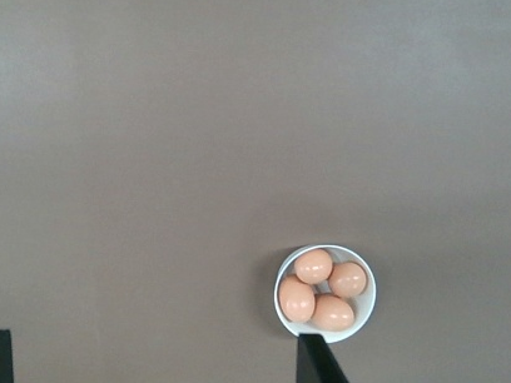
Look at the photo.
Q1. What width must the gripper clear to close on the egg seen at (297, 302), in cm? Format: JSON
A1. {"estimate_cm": 4.0}

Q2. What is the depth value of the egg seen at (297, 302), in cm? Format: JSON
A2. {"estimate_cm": 56.0}

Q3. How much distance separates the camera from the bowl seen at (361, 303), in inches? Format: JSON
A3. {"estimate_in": 22.6}

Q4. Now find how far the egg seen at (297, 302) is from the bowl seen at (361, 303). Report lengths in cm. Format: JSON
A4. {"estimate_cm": 8.0}

